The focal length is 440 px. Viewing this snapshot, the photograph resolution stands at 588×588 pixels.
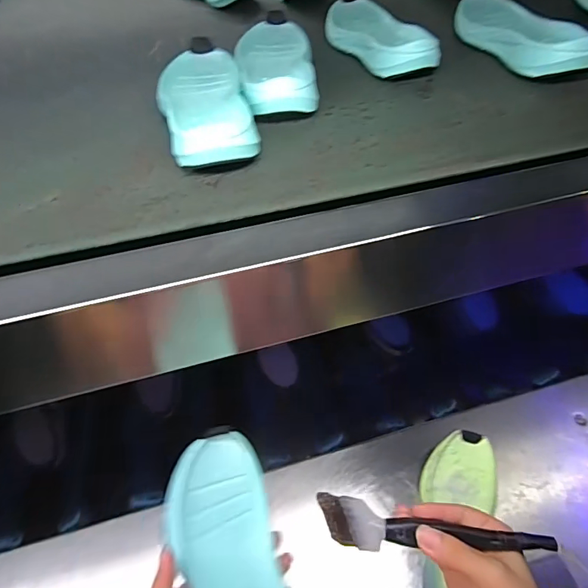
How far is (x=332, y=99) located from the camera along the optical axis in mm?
449

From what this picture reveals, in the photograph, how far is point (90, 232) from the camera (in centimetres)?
32.5

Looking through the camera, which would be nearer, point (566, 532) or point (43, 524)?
point (566, 532)

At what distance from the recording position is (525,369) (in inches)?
29.99

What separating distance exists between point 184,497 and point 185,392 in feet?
1.271

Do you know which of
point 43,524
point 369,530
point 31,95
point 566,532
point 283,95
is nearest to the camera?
point 369,530

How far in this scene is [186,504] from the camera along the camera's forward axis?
1.187 ft

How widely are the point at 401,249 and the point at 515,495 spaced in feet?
1.289

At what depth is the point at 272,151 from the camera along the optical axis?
38.4cm

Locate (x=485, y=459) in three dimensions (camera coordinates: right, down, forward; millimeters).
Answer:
(253, 217, 577)

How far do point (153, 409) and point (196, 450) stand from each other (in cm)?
37.8

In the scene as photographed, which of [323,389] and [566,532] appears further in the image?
[323,389]

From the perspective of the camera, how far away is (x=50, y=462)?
684 mm

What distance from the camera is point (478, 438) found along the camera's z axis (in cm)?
58.5

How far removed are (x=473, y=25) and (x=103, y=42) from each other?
1.528 ft

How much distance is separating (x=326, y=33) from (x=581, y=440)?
2.173ft

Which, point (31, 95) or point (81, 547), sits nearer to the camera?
point (31, 95)

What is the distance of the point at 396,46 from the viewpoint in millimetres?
452

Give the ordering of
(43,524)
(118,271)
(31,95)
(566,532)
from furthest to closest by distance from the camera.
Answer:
(43,524)
(566,532)
(31,95)
(118,271)

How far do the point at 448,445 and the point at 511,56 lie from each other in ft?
1.586

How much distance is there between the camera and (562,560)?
1.740ft

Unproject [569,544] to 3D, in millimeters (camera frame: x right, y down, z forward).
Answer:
(342, 310, 544)

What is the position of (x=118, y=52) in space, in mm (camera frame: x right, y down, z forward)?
(-214, -294, 527)
